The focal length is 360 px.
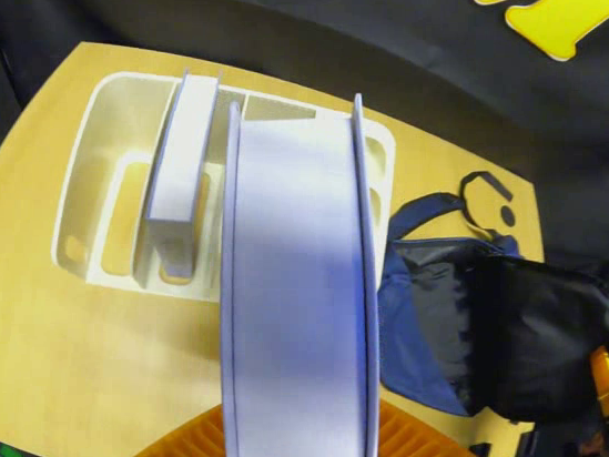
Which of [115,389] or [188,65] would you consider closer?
[115,389]

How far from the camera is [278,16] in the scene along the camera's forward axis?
1.420ft

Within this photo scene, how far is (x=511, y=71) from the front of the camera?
0.445 metres

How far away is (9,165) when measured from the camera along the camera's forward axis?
381mm

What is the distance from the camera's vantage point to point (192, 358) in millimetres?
395

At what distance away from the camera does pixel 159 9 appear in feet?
1.359

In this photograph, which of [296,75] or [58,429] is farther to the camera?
[296,75]

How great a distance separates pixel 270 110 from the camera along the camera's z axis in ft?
1.166

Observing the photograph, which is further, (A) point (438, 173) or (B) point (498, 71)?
(A) point (438, 173)

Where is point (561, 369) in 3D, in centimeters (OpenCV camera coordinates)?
(38.0, 22.6, 37.2)

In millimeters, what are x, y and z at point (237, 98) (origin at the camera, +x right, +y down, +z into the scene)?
(-67, -151, 332)

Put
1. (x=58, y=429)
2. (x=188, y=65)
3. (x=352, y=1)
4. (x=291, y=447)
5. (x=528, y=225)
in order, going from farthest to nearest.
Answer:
(x=528, y=225) → (x=188, y=65) → (x=352, y=1) → (x=58, y=429) → (x=291, y=447)

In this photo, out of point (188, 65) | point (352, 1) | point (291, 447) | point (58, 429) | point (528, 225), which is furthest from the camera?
point (528, 225)

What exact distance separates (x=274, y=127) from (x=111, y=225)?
0.384 metres

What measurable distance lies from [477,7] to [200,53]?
1.493 ft

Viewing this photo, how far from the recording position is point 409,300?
0.503 meters

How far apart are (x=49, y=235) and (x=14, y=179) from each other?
12.5 centimetres

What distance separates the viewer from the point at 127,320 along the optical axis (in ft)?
1.259

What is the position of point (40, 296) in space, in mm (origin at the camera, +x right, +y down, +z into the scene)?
(-340, 94, 352)

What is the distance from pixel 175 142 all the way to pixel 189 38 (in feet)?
1.281

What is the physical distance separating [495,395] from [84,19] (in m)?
0.997

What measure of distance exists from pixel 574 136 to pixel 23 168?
0.963 meters

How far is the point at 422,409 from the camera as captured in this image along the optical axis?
0.477m
